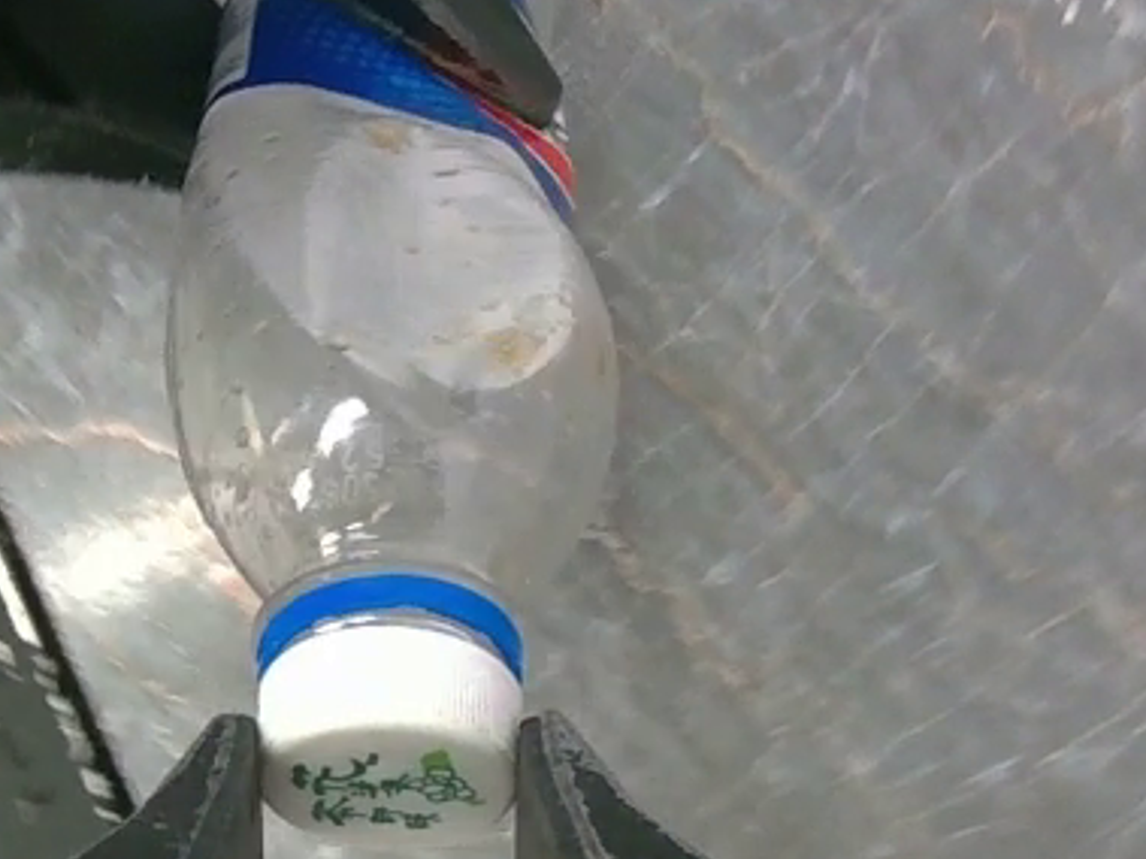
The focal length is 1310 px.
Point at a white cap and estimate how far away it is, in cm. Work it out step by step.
Location: (391, 697)
Opposite edges: (261, 731), (515, 731)
Span in pixels = 515 - 261 = 254 px
Real span ≈ 2.7 cm
Distance = focal length · real span / span in pixels = 1310 · 2.7 / 254 = 13.9 cm
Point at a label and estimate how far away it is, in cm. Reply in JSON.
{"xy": [294, 40], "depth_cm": 18.7}
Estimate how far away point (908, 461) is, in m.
0.304
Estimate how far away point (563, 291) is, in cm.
17.3
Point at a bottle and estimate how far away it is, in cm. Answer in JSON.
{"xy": [391, 370], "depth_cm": 15.9}
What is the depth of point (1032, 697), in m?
0.296
